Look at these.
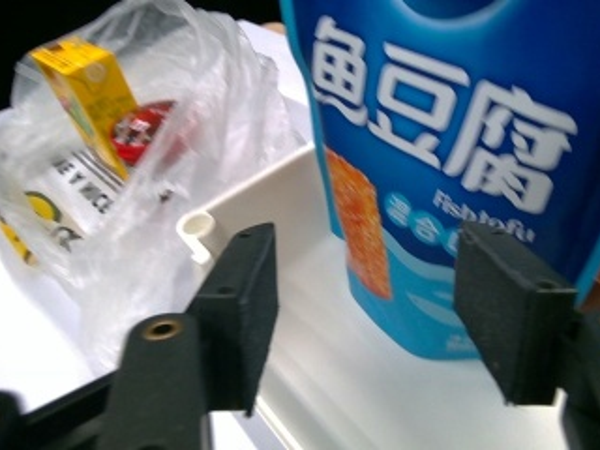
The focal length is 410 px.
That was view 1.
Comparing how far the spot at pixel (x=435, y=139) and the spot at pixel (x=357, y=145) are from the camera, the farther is the spot at pixel (x=357, y=145).
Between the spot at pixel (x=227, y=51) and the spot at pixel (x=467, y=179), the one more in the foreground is the spot at pixel (x=467, y=179).
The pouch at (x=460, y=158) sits 14 centimeters from the camera.
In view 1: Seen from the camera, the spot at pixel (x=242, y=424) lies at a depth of 22 centimeters.
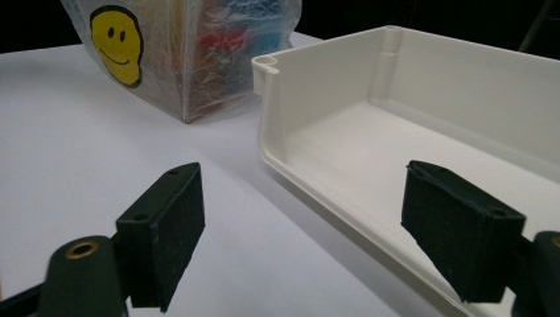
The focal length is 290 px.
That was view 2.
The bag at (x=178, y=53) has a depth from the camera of 26 centimeters.
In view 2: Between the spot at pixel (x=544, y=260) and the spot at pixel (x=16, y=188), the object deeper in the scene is the spot at pixel (x=16, y=188).
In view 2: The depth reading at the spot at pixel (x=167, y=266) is 7 centimeters.
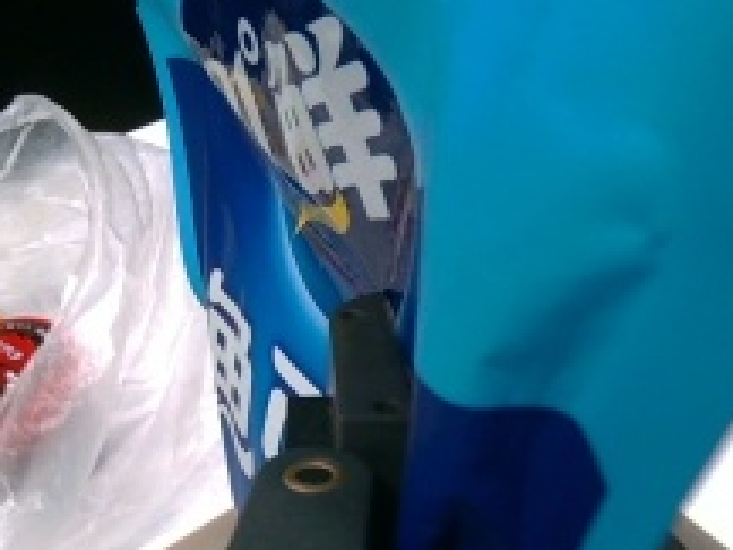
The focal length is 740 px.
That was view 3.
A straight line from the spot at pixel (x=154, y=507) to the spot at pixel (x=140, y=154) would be 16 centimeters long.
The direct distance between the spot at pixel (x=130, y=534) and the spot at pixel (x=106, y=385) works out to 7 centimeters.
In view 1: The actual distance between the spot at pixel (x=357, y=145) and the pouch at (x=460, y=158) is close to 5 centimeters.
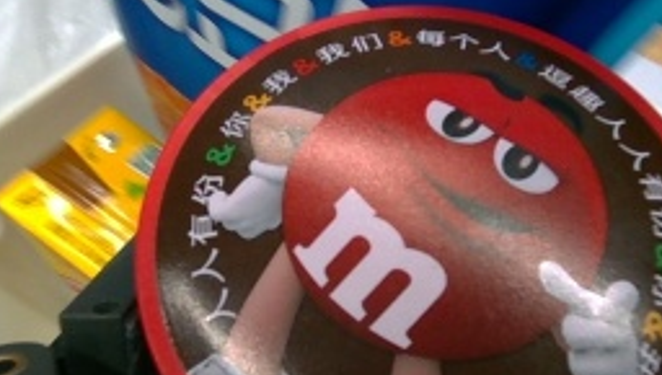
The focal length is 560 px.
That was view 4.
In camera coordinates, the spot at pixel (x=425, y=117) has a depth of 8 centimeters.
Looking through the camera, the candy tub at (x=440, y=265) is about 7 centimeters away.
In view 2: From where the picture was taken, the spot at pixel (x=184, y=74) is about 26 centimeters away.
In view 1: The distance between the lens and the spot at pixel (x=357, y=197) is 20 centimeters.
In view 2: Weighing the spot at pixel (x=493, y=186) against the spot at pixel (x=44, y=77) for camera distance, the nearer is the spot at pixel (x=493, y=186).
